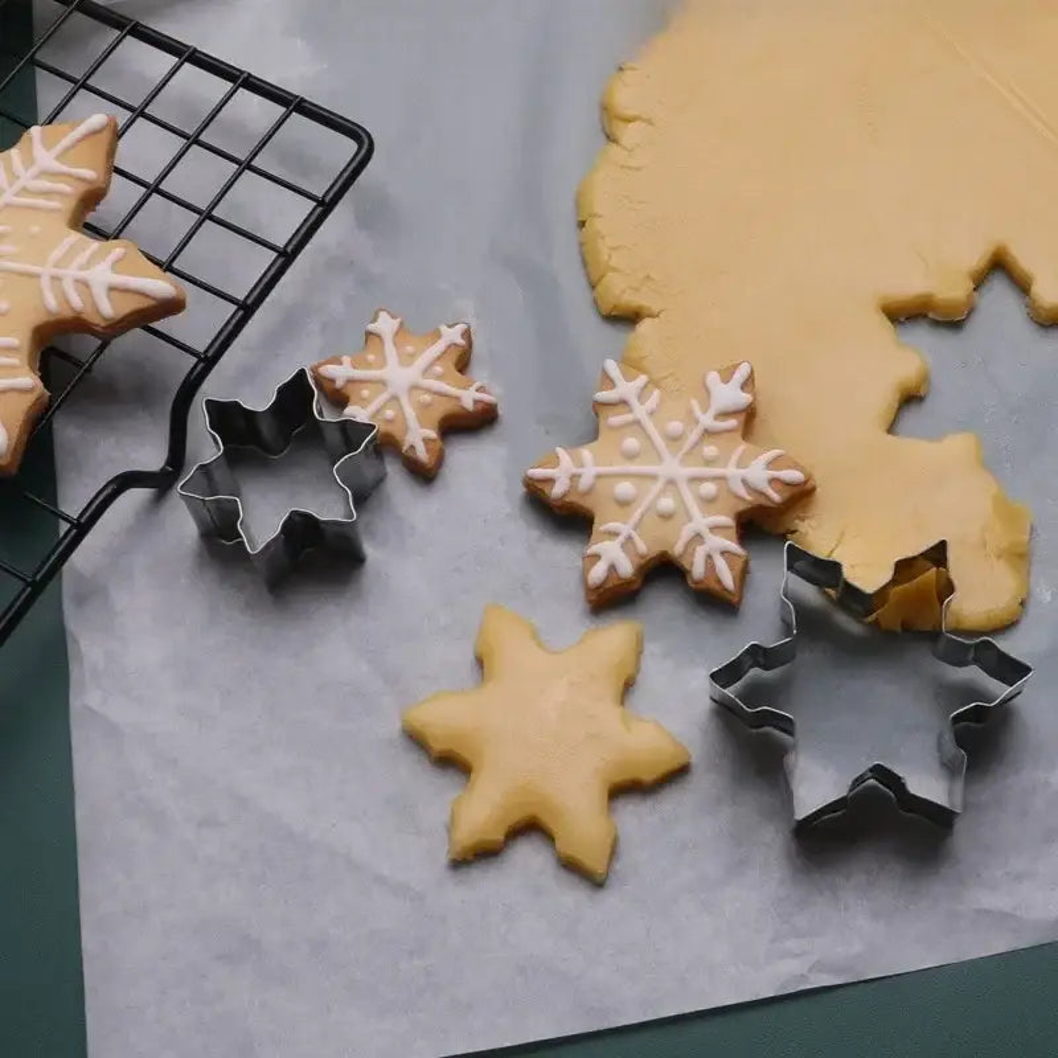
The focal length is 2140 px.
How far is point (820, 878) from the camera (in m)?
0.49
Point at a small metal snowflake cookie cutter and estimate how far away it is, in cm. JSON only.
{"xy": [862, 612], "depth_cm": 51.2}
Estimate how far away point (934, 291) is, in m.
0.55
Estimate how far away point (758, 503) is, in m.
0.52
